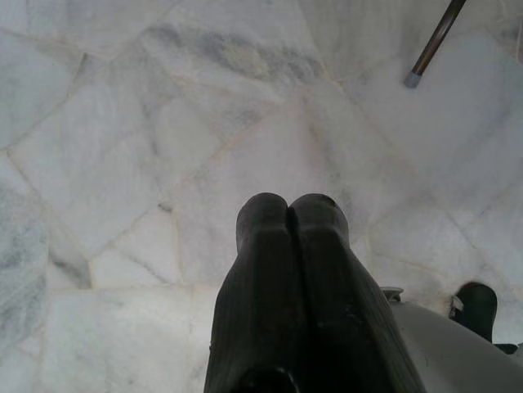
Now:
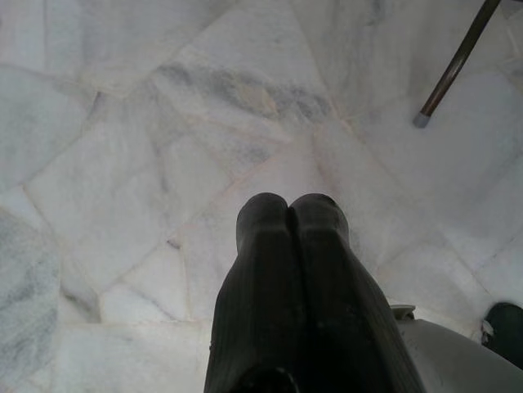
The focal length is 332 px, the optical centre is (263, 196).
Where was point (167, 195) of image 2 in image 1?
[158, 158]
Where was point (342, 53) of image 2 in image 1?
[334, 14]
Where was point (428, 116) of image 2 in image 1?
[419, 75]
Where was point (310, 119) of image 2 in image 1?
[302, 81]
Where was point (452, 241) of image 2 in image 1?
[441, 200]
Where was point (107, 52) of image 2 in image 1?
[93, 13]
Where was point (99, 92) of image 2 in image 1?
[85, 54]
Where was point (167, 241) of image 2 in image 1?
[158, 205]
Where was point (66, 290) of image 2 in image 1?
[55, 256]
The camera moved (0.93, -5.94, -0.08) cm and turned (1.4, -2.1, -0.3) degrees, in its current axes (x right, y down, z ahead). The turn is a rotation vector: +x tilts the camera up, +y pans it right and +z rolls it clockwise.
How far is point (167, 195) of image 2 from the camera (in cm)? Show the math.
Match in image 1: (158, 158)
Lens distortion: small
Corrected for the turn = (158, 158) rotated by (-1.4, 2.1, 0.3) degrees = (172, 166)
Disparity in y = 166 - 195 = -29 px
Pixels from centre = 166 - 196 = -30 px
Depth = (focal length * move down - pixels from centre * move ahead) / disparity = (332 * (-5.94) - (-30) * (-0.08)) / (-29) = (-1972.08 - 2.4) / (-29) = -1974.48 / (-29) = 68.1 cm
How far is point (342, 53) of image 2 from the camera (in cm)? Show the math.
Match in image 1: (334, 14)
Lens distortion: small
Corrected for the turn = (334, 14) rotated by (-1.4, 2.1, 0.3) degrees = (347, 23)
Disparity in y = 23 - 53 = -30 px
Pixels from centre = 23 - 196 = -173 px
Depth = (focal length * move down - pixels from centre * move ahead) / disparity = (332 * (-5.94) - (-173) * (-0.08)) / (-30) = (-1972.08 - 13.84) / (-30) = -1985.92 / (-30) = 66.2 cm
